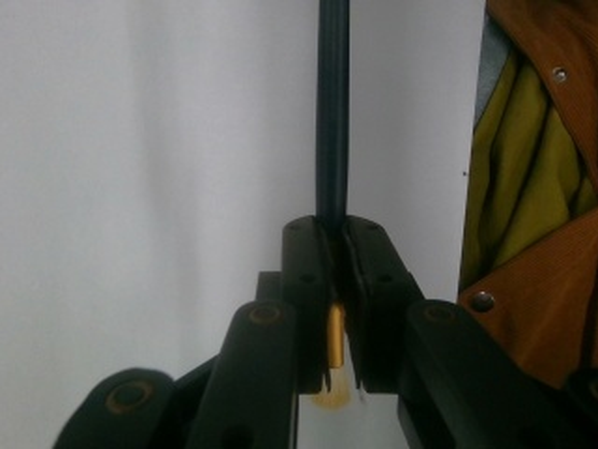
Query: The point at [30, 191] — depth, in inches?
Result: 5.9 in
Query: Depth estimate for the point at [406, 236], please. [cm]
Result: 18.4 cm
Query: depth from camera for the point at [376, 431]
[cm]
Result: 18.4 cm
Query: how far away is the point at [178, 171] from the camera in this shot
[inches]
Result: 6.4 in
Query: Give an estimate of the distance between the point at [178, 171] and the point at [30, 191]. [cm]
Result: 5.5 cm
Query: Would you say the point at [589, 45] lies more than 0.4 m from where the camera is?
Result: No
